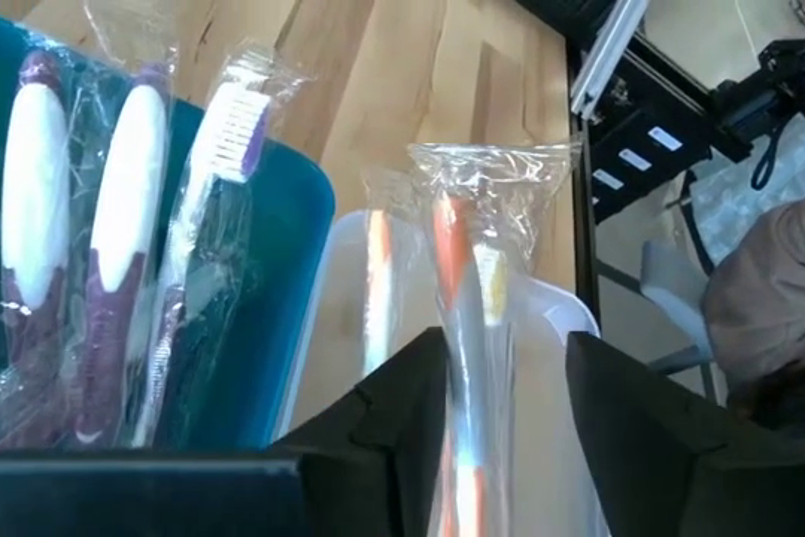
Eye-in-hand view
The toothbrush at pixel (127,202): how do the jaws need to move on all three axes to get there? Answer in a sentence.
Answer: The TCP reaches the toothbrush at pixel (127,202) after a tool-frame translation of 10.5 cm left, 2.8 cm up and 3.7 cm forward.
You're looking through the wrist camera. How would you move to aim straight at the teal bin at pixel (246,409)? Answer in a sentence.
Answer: For the TCP to aim directly at the teal bin at pixel (246,409), the required in-plane correction is 7.6 cm left and 3.4 cm down.
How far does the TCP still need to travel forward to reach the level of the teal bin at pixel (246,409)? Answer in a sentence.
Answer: Counting only the direction the gripper points, the teal bin at pixel (246,409) is ahead of the jaw tips by 2.7 cm.
